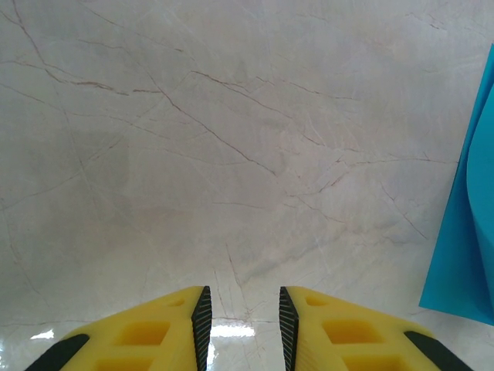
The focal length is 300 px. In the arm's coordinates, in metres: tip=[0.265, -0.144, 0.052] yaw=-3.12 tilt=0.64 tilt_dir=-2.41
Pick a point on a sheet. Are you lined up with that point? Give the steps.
Sheet: at (467, 247)
Where the gripper would land if lowered vertically: (201, 268)
Offset right in the picture: about 0.196 m
Offset up in the picture: about -0.016 m (as if seen from straight overhead; perspective puts the point's pixel above the landing spot)
Picture right, in the arm's axes = (cos(yaw), sin(yaw)) = (cos(-3.12), sin(-3.12)) = (-1.000, -0.022)
Picture up, in the arm's axes = (-sin(yaw), cos(yaw)) = (0.022, -1.000)
Move = offset right * picture right + offset up * picture up = 0.196 * (-1.000, -0.022) + (-0.016) * (0.022, -1.000) = (-0.196, 0.012) m
Target = tip + move = (0.265, -0.144) + (-0.196, 0.012) = (0.069, -0.132) m
Length of the move = sqrt((-0.196)^2 + 0.012^2) = 0.196 m
Lined up (within 0.02 m)? 0.196 >= 0.02, so no
